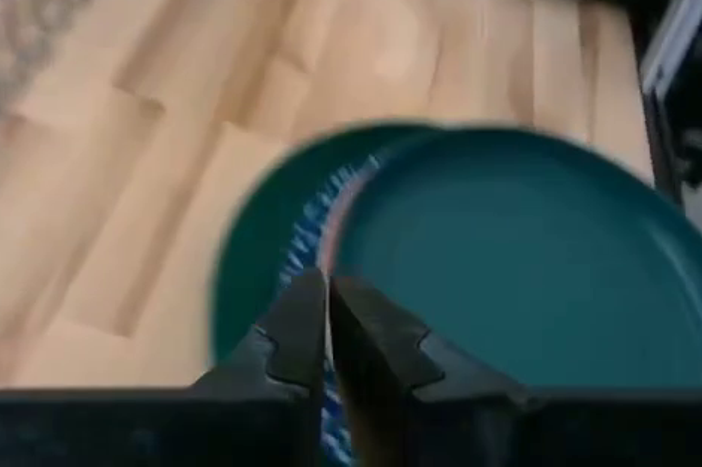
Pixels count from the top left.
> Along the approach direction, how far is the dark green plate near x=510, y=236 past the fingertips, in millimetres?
Around 143 millimetres forward.
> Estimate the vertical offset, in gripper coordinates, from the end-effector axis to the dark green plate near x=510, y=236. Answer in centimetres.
The gripper should go 5.1 centimetres down.
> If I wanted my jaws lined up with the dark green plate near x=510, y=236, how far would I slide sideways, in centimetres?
Around 11.2 centimetres to the right.
